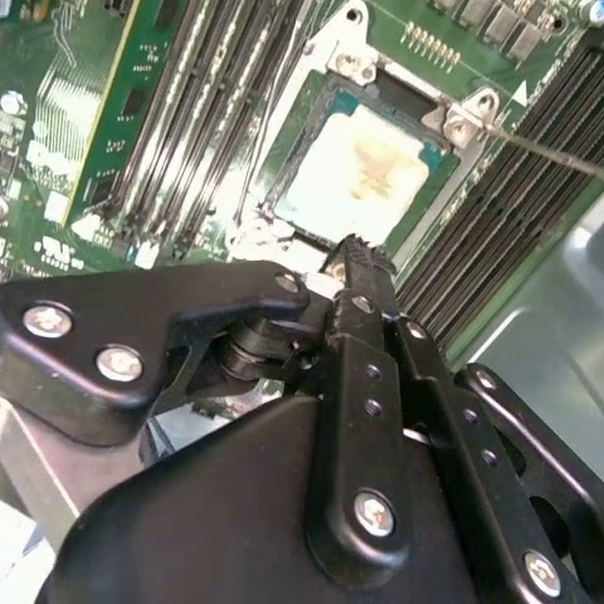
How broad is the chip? 1.7 inches
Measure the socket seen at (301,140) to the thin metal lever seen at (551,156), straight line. 3.8 inches
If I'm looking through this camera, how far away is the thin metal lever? 7.5 inches
